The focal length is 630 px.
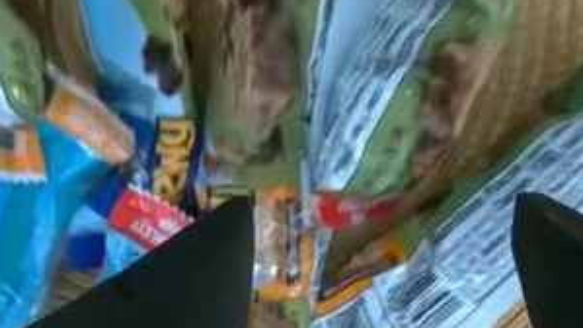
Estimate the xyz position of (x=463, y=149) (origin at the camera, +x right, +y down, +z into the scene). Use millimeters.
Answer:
(46, -4, 169)

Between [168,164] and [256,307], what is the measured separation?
44 mm

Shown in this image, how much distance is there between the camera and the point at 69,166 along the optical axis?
0.532 ft

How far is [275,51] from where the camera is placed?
0.143 metres

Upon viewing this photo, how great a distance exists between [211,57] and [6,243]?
77 millimetres

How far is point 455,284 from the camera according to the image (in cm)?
15.4

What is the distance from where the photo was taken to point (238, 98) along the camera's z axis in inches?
5.80

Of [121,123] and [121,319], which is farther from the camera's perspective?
[121,123]

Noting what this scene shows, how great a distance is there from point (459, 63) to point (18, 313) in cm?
13.8

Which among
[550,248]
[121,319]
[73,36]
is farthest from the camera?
[73,36]

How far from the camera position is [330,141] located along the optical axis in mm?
150

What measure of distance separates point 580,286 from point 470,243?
70 millimetres

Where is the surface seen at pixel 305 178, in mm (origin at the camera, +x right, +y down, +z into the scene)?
(4, 3, 162)

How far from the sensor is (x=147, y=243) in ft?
0.511

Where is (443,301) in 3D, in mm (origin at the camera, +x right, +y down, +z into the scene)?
(37, 33, 156)

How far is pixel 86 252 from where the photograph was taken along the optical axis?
0.541 ft

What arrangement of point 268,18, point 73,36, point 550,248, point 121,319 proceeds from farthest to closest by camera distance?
point 73,36 → point 268,18 → point 550,248 → point 121,319

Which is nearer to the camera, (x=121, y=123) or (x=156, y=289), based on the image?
(x=156, y=289)

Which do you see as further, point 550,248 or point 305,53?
point 305,53

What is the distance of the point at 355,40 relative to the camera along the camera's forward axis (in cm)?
15.4

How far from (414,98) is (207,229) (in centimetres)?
7.3

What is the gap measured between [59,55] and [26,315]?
74 millimetres

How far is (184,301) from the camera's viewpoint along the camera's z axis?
72 mm
